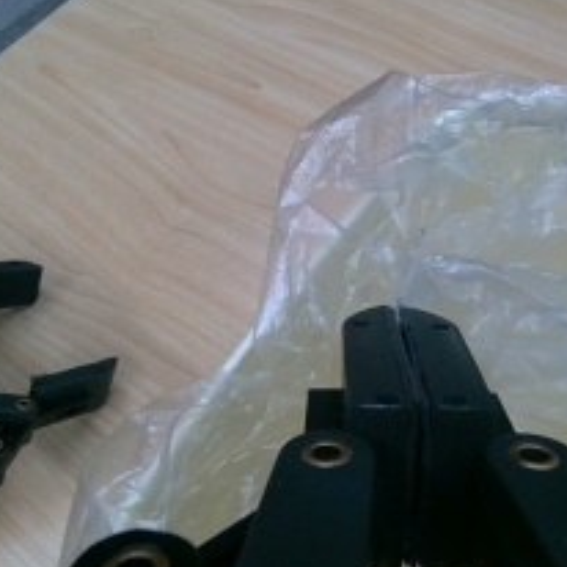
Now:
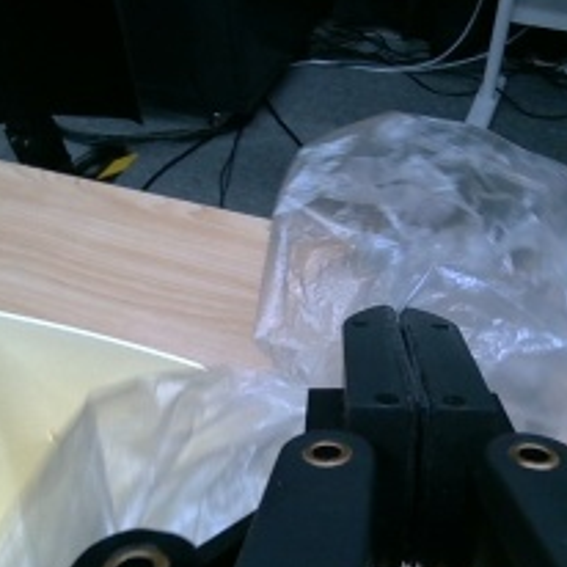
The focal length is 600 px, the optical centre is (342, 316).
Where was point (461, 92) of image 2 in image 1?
out of view
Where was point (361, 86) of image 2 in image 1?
out of view
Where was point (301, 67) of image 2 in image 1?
out of view
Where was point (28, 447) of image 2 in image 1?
hidden
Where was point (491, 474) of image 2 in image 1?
on the gripper
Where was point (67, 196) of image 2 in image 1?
out of view
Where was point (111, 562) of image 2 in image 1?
on the gripper
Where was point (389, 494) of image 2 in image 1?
on the gripper
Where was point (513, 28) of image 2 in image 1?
out of view
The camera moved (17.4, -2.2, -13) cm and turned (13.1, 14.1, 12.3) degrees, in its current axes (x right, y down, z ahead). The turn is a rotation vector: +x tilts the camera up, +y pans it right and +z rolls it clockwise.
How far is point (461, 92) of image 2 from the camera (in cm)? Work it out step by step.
Match in image 1: out of view, so can't triangulate
Depth ≈ 186.8 cm
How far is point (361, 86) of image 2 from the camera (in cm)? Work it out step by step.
Match in image 1: out of view, so can't triangulate
Depth ≈ 188.5 cm
